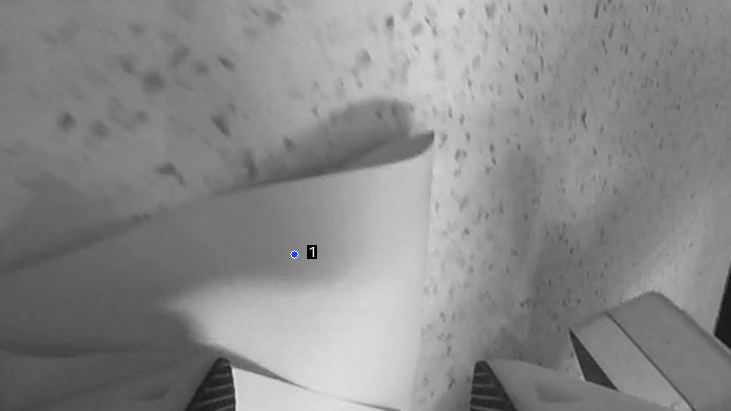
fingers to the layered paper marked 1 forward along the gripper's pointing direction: 16 millimeters
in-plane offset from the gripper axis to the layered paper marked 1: left: 9 millimeters / up: 13 millimeters
